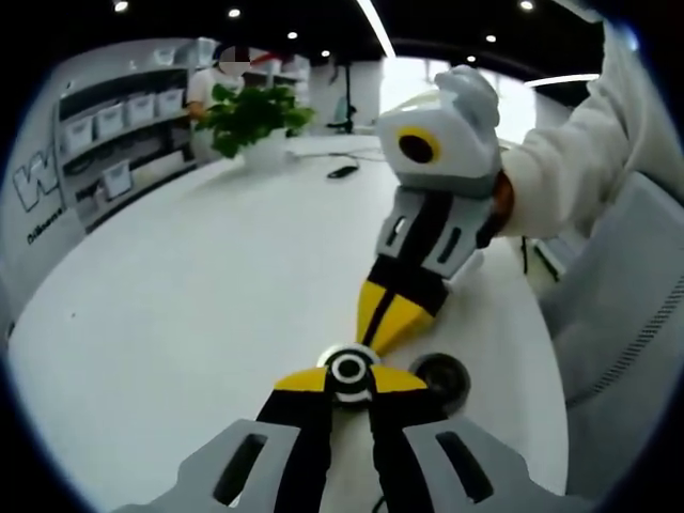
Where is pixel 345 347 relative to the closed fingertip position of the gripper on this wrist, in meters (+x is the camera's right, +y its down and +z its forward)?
(-0.004, -0.005, 0.021)

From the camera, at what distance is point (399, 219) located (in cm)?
17.0

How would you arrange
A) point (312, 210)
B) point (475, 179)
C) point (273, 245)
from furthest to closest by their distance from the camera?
point (312, 210), point (273, 245), point (475, 179)

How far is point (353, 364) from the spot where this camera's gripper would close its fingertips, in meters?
0.012

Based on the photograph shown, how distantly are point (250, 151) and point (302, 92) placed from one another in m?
4.162

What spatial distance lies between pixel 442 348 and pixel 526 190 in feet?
0.507

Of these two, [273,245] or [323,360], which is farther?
[273,245]

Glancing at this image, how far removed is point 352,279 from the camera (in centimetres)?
21.8

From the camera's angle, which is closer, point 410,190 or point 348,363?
point 348,363

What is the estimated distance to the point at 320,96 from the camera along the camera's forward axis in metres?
4.078

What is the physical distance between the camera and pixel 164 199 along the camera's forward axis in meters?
0.523

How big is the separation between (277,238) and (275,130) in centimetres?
47.4

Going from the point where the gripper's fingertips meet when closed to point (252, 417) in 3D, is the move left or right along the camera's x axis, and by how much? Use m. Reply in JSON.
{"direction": "left", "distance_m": 0.063}

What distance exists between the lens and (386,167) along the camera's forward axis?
0.600 metres

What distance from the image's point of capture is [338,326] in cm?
17.3

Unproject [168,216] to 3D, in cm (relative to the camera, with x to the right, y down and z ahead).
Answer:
(-41.0, -10.6, 39.4)

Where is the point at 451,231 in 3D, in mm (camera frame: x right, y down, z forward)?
(67, -20, 135)

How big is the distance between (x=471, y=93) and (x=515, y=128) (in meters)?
5.711

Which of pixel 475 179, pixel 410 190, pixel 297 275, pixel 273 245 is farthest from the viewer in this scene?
pixel 273 245

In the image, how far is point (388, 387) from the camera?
8.5 centimetres

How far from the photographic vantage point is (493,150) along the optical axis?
109 mm

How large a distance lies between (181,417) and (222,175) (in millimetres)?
741

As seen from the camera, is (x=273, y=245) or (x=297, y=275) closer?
(x=297, y=275)

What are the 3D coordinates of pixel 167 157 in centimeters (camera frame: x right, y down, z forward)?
(-183.7, -107.2, 158.4)

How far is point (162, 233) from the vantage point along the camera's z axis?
32.4 centimetres

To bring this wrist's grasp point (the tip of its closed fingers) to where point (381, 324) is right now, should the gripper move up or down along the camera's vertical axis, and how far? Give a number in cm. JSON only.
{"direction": "up", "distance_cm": 2.0}

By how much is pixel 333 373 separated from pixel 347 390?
0.043 feet
